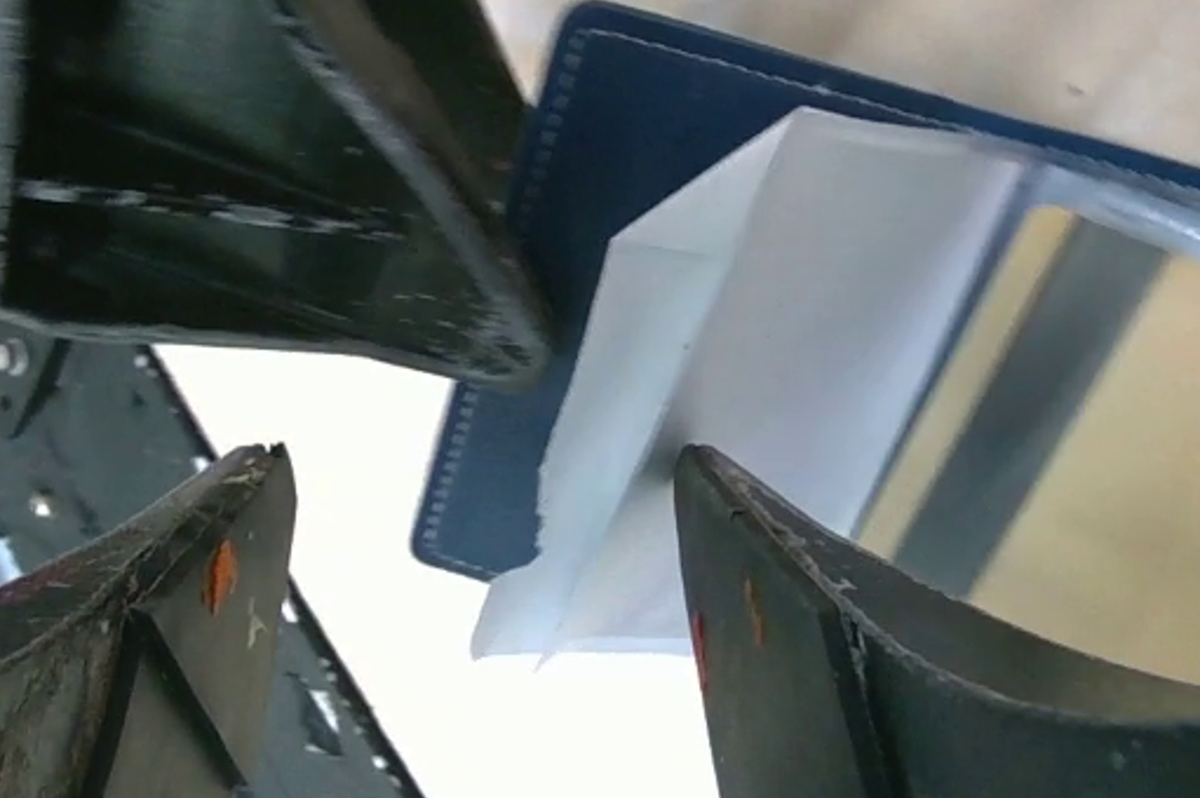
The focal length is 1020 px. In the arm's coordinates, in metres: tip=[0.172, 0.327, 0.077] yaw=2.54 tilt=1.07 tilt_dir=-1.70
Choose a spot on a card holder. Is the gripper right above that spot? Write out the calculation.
Card holder: pixel (637, 158)
Spot straight below the gripper: (693, 441)
Error right in the image: about 0.021 m (measured in the arm's xy plane; from this camera angle, the point appears left of the landing spot)
Error up in the image: about 0.045 m
Image right, in the arm's axes = (cos(yaw), sin(yaw)) = (cos(2.54), sin(2.54)) = (-0.824, 0.566)
Image up, in the arm's axes = (-sin(yaw), cos(yaw)) = (-0.566, -0.824)
Move = error right * image right + error up * image up = 0.021 * (-0.824, 0.566) + 0.045 * (-0.566, -0.824) = (-0.043, -0.025) m
New position = tip + move = (0.172, 0.327) + (-0.043, -0.025) = (0.129, 0.302) m
Distance to move = sqrt((-0.043)^2 + (-0.025)^2) = 0.050 m
Lined up (within 0.02 m)? 0.050 >= 0.02, so no
